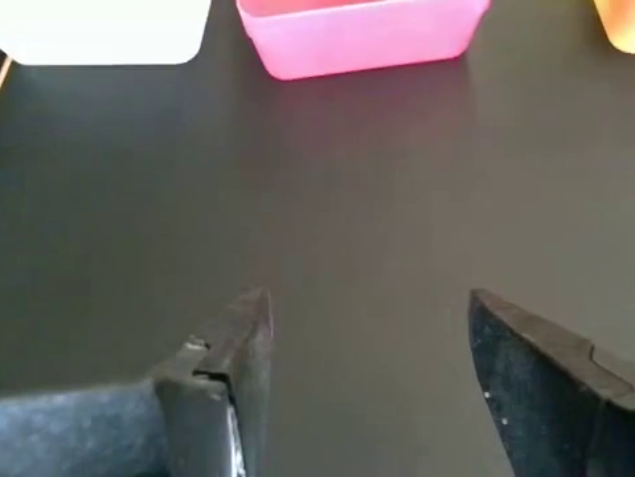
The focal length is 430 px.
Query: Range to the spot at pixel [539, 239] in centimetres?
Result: 28.3 centimetres
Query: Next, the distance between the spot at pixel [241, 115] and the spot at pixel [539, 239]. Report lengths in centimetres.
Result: 24.5 centimetres
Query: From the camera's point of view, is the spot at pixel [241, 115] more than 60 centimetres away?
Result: No
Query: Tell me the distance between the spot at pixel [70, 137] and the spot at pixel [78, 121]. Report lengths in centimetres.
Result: 1.7 centimetres
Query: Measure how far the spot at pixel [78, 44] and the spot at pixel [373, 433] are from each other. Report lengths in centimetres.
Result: 37.7 centimetres
